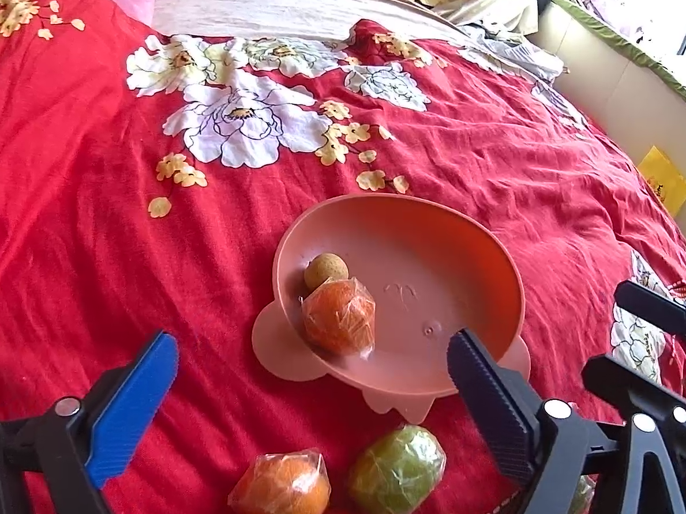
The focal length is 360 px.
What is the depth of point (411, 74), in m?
0.403
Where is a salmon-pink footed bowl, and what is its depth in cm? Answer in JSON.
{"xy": [456, 287], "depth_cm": 22.4}
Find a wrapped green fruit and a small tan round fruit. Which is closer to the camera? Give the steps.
Wrapped green fruit: at (396, 472), depth ≈ 12.8 cm
Small tan round fruit: at (326, 271), depth ≈ 20.2 cm
Comparison: 12.8 < 20.2
Closer to the camera: wrapped green fruit
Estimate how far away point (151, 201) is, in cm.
23.0
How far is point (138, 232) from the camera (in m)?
0.209
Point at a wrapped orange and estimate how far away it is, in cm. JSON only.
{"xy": [338, 316], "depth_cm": 17.2}
